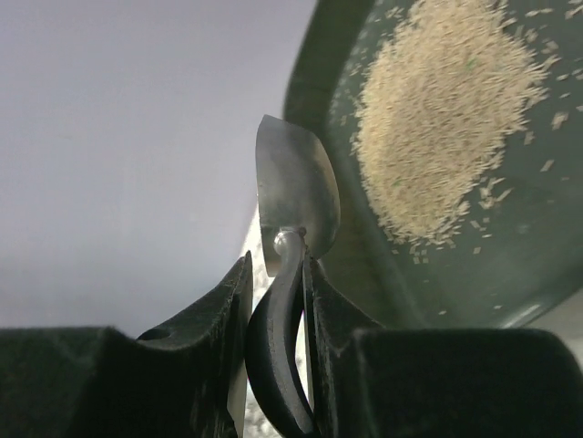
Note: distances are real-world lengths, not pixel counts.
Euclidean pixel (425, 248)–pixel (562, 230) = 3.8 inches
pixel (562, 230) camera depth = 7.3 inches
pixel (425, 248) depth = 10.8 inches
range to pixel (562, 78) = 7.6 inches
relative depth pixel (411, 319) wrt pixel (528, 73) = 2.7 inches
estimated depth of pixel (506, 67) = 8.9 inches
